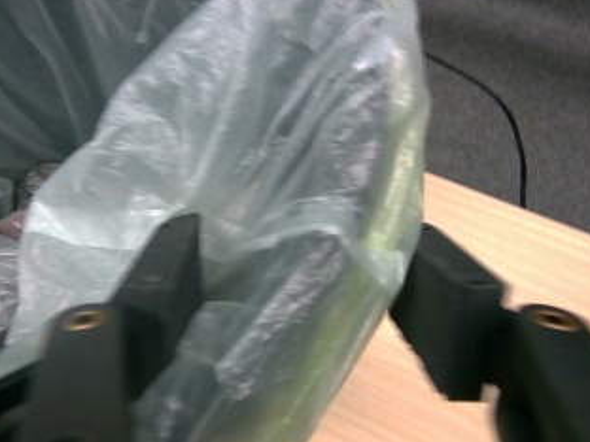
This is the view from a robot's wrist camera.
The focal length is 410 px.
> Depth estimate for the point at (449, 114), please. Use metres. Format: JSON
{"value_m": 1.21}
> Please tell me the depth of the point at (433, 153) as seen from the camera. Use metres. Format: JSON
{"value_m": 1.15}
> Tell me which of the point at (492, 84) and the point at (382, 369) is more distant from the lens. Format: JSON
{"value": "point at (492, 84)"}
